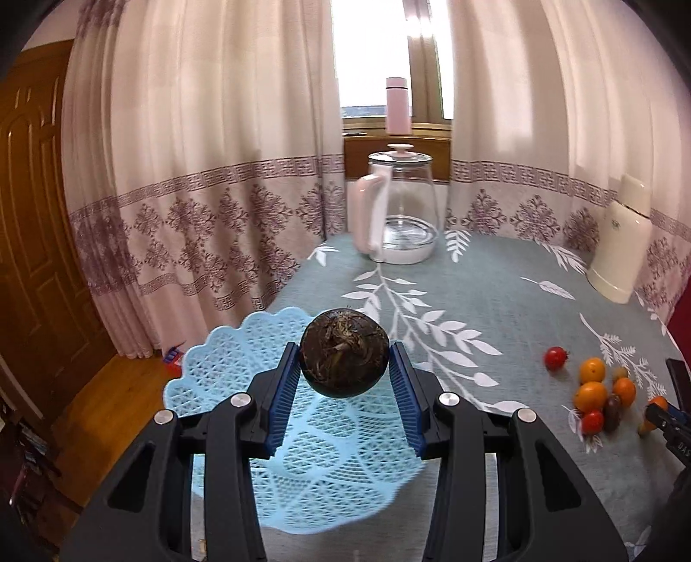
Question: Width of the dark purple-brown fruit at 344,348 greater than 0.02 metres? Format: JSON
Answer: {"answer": true}

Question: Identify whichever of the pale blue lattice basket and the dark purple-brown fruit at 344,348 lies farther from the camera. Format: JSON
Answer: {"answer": "pale blue lattice basket"}

